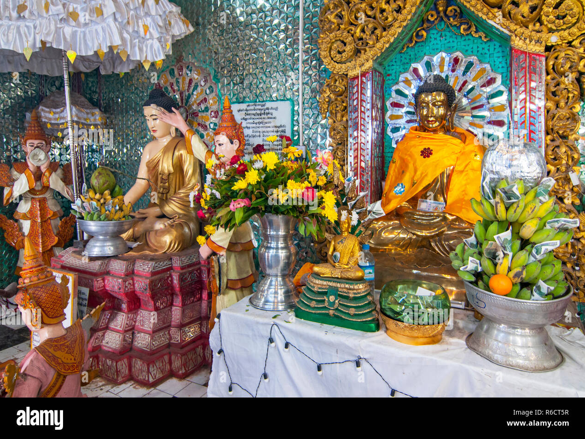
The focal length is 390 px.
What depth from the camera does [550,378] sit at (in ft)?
4.67

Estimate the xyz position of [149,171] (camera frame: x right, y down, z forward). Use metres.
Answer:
(-1.44, -0.48, 3.87)

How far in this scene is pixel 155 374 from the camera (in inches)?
118

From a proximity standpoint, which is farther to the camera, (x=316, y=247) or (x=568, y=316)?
(x=316, y=247)

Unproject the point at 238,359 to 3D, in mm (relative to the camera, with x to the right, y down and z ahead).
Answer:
(-300, 771, 2129)

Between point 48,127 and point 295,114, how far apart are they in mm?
3474

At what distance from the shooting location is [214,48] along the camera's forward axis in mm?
4325

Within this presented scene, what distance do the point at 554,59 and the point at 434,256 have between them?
1622 mm

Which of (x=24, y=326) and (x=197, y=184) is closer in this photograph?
(x=197, y=184)

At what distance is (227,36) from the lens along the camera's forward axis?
13.9 ft

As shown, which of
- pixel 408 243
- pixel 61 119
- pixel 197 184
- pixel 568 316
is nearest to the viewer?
pixel 568 316

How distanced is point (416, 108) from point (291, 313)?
211 cm

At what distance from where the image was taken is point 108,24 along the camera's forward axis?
320 cm

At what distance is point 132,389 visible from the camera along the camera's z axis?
295 cm

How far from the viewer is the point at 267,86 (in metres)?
4.03

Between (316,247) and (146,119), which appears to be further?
(146,119)

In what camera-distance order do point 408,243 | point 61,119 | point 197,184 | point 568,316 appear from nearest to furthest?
point 568,316, point 408,243, point 197,184, point 61,119

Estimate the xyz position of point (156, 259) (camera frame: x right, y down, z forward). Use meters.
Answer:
(-1.12, 0.33, 3.17)

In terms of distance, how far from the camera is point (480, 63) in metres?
3.27

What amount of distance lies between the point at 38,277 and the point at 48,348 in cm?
31

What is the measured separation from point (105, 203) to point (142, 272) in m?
0.70

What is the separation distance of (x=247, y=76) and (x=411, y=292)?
3197 millimetres

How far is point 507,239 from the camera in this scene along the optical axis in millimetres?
1535
